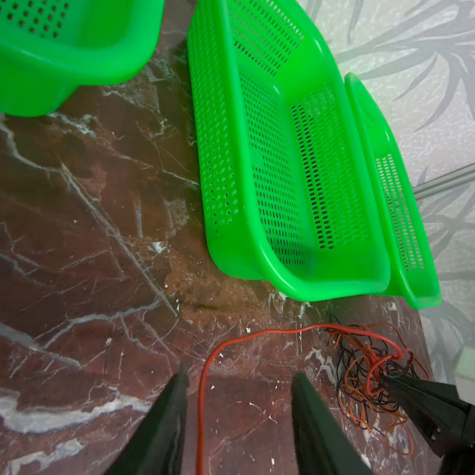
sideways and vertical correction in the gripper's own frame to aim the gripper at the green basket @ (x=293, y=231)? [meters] right by 0.083 meters; down by 0.076 meters
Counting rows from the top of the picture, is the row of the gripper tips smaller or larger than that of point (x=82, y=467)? smaller
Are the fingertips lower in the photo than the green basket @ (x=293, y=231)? yes
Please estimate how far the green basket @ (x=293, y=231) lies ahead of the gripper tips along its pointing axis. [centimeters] around 27.9 centimeters
